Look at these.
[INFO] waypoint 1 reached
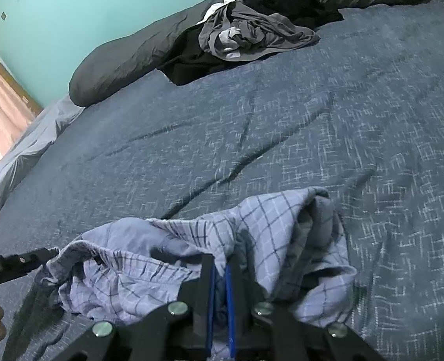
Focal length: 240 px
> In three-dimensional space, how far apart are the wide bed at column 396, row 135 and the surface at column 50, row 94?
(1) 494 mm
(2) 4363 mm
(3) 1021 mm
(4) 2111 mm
4
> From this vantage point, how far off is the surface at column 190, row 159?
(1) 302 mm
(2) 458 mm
1
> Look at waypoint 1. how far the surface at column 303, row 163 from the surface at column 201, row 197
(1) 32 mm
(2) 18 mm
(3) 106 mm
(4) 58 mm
3
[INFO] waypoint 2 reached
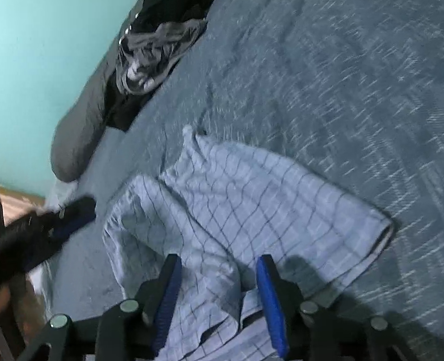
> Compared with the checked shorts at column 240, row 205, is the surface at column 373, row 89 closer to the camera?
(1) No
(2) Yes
2
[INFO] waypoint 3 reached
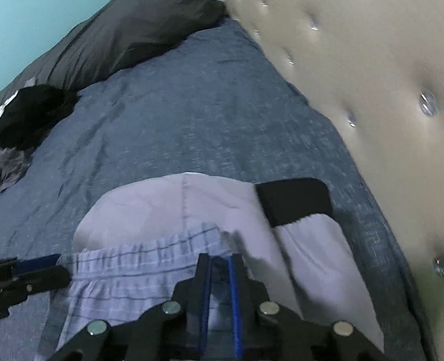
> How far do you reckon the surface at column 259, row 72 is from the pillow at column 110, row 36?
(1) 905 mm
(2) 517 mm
2
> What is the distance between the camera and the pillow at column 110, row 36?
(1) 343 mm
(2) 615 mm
2
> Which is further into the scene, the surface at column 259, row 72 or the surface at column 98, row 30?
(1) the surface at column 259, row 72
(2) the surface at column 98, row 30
2
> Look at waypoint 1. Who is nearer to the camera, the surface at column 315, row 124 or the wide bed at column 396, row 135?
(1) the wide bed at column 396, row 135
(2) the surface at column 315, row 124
1
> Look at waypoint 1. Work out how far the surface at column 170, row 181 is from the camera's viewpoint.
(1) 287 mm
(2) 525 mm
1
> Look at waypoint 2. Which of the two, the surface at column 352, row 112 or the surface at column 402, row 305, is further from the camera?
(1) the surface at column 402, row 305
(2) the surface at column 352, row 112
2
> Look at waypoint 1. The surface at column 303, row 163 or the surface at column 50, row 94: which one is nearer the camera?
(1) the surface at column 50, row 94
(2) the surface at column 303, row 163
2
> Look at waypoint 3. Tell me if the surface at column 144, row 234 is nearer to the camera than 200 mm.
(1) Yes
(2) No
1
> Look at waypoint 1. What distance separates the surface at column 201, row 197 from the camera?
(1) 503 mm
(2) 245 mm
2
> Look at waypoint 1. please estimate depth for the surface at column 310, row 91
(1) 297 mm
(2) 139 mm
1
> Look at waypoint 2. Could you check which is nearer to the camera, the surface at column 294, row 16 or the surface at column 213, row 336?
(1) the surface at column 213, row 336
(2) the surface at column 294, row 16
1
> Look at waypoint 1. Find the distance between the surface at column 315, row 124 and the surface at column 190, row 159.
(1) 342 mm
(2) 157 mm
2
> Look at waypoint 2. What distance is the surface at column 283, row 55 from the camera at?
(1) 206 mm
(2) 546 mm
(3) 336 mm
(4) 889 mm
1
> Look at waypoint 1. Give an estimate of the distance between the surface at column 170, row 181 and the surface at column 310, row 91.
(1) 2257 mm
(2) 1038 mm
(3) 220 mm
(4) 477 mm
3
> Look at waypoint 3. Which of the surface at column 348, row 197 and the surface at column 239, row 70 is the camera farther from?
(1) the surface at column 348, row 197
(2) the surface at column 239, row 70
2
